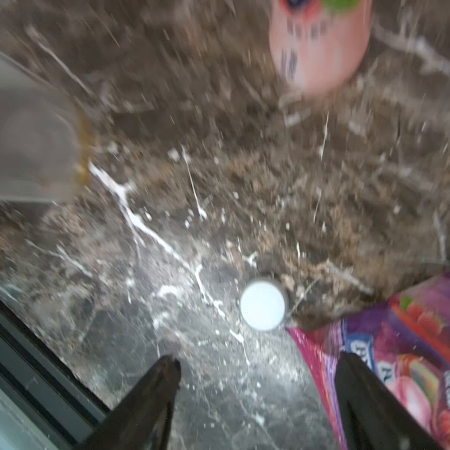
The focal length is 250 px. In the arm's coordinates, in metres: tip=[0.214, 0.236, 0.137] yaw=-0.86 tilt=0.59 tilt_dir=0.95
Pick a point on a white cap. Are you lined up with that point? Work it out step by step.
White cap: pixel (263, 300)
Where the gripper would land: (281, 308)
Offset right in the image ≈ -0.015 m
Offset up in the image ≈ 0.005 m
Image right, in the arm's axes = (cos(yaw), sin(yaw)) = (cos(-0.86), sin(-0.86)) = (0.652, -0.758)
Image up, in the arm's axes = (-sin(yaw), cos(yaw)) = (0.758, 0.652)
Move = offset right × image right + offset up × image up = -0.015 × (0.652, -0.758) + 0.005 × (0.758, 0.652) = (-0.006, 0.015) m
New position = tip + move = (0.214, 0.236) + (-0.006, 0.015) = (0.208, 0.251) m
Length of the move = √((-0.006)² + 0.015²) = 0.016 m
Lined up (within 0.02 m)? 0.016 < 0.02, so yes
